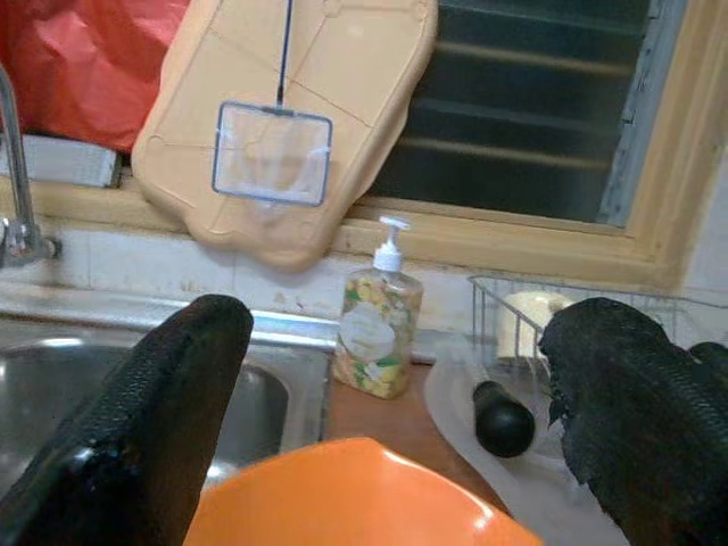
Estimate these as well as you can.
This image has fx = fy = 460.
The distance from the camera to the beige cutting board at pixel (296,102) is 0.54 m.
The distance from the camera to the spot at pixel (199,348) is 0.08 m.
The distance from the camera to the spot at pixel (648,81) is 0.60 m.
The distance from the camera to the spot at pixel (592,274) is 0.59 m.
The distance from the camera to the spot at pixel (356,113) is 0.55 m.
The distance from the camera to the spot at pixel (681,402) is 0.06 m.
